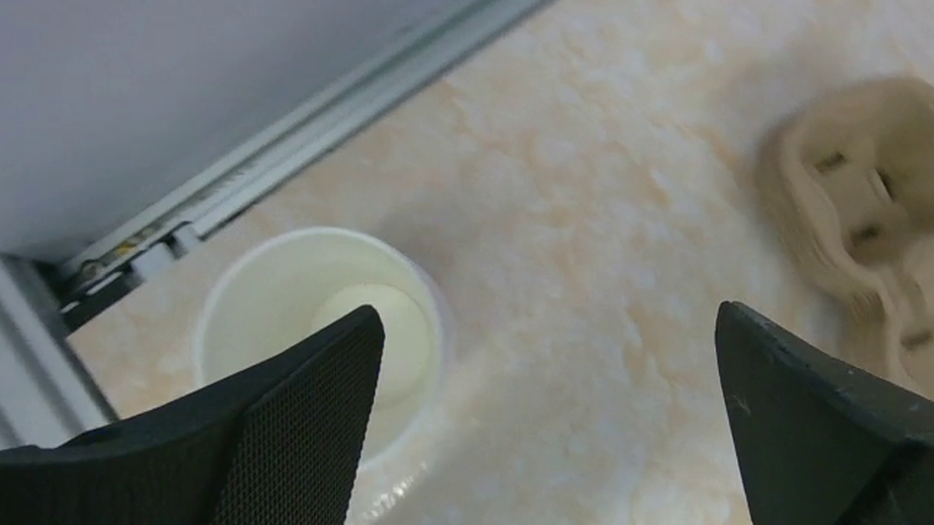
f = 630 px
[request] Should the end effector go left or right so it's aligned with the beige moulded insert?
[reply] Right, that's it.
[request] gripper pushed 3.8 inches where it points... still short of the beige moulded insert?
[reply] Yes.
